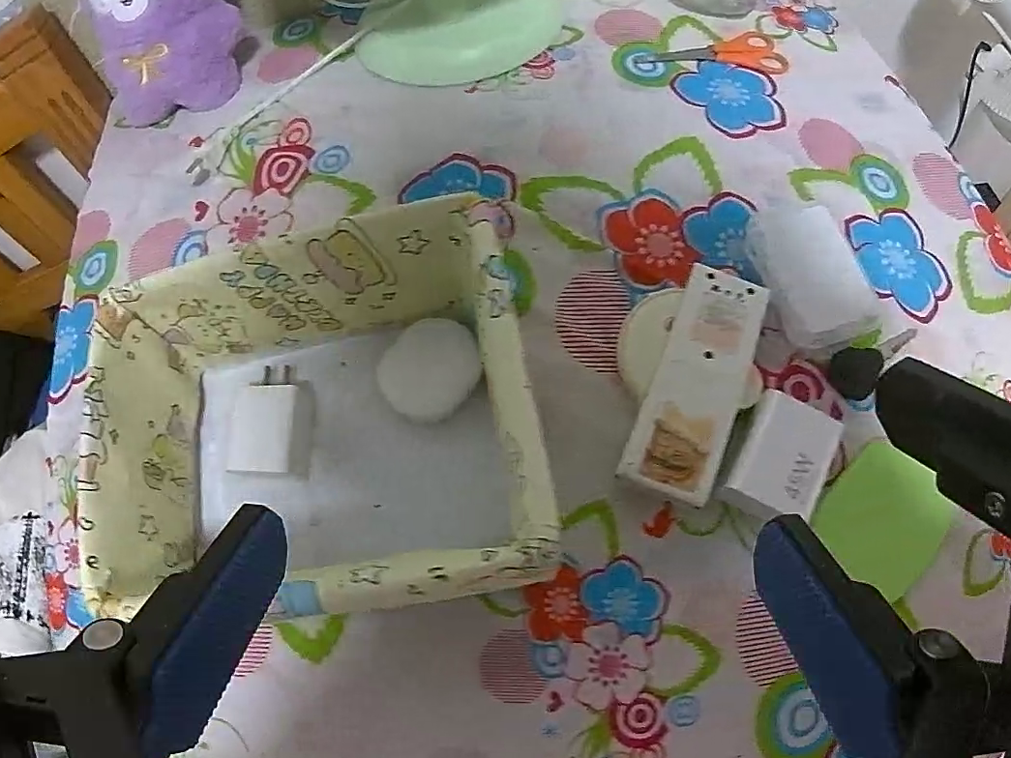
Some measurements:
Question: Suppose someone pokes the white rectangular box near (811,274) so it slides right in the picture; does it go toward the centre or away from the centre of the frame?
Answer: away from the centre

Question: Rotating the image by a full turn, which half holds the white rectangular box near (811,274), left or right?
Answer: right

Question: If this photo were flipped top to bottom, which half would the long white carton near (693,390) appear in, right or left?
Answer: right

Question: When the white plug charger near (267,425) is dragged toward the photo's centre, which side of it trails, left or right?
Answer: left

